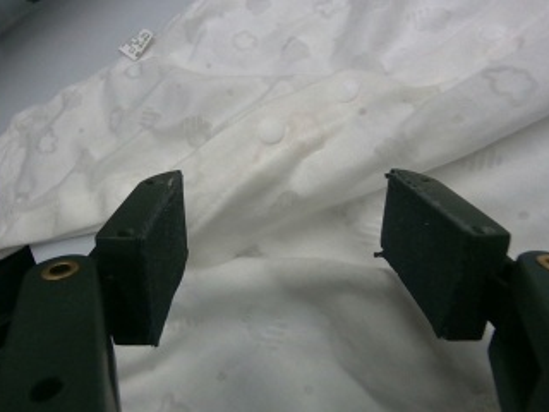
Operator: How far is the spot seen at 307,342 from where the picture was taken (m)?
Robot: 0.127
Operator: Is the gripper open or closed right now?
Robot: It is open
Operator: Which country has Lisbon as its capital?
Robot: Portugal
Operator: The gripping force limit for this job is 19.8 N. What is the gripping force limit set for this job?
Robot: The gripping force limit is 19.8 N.
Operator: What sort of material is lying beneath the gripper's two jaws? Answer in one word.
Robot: Fabric
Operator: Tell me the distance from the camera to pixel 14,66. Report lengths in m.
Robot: 0.271
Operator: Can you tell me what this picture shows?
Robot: Two dark gripper jaws are held apart over a rumpled white cloth with a faint grey pattern and a small tag at its edge.
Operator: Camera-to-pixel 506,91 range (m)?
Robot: 0.123
